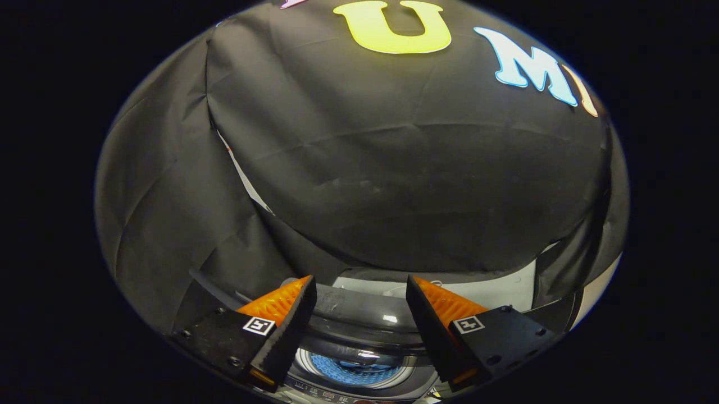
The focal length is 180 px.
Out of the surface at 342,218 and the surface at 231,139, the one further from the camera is the surface at 342,218.
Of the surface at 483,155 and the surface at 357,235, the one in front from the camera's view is the surface at 483,155.
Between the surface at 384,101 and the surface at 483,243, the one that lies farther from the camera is the surface at 483,243.
